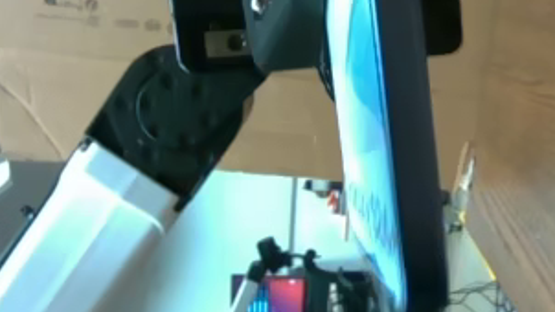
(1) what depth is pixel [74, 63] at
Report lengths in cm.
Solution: The camera is 80.6 cm from pixel [74, 63].
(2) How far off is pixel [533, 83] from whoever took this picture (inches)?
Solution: I'd estimate 24.9 in.
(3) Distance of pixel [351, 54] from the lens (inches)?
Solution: Maybe 4.1 in.
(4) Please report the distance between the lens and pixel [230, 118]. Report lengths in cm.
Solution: That's 28.2 cm.
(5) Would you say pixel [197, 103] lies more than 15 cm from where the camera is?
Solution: yes
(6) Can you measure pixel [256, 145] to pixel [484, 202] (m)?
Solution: It's about 0.317 m.
